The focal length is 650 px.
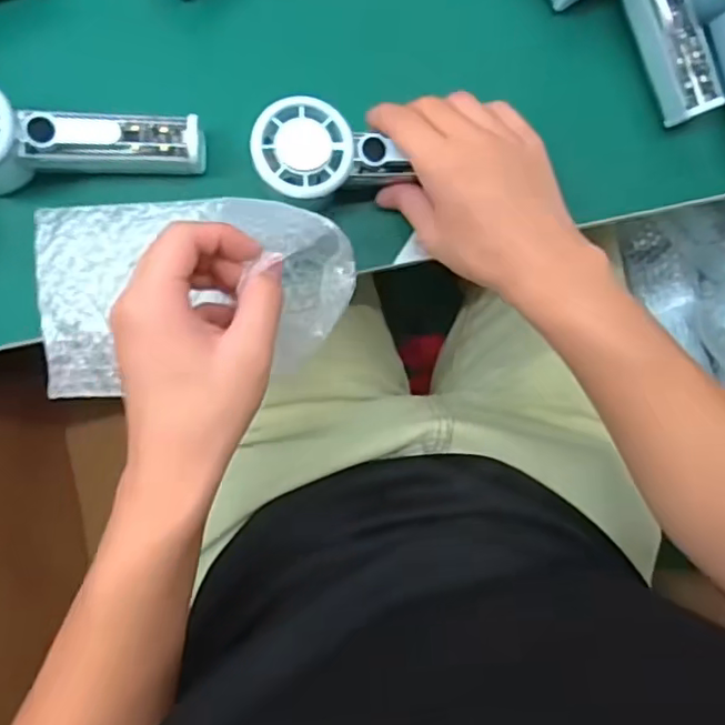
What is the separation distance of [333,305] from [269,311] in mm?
61

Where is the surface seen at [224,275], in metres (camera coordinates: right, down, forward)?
(-0.072, -0.046, 0.350)

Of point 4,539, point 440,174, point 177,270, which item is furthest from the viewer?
point 4,539

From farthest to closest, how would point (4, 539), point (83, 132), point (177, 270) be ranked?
point (4, 539), point (83, 132), point (177, 270)

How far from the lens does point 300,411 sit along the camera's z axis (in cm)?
50.4

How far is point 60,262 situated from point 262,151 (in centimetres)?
15.2

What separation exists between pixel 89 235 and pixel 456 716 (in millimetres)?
343

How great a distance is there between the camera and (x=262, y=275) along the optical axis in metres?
0.335

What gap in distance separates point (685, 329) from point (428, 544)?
0.511m

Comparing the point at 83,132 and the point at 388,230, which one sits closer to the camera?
the point at 83,132

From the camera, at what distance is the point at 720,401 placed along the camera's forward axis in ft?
1.172

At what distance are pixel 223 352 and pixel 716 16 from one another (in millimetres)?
377

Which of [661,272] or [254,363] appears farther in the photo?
[661,272]

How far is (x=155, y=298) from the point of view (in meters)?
0.306

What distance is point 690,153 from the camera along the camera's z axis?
434 millimetres

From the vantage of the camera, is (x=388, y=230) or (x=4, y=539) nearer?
(x=388, y=230)

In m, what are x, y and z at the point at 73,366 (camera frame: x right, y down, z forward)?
(-0.181, 0.002, 0.426)

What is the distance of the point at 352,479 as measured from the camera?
0.452 m

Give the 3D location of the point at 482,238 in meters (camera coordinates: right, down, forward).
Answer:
(0.067, -0.069, 0.354)

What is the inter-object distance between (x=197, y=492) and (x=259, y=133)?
19.8 centimetres

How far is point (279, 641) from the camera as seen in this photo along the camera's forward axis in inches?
12.84

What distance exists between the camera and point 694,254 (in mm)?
721

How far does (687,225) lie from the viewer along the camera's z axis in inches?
28.18
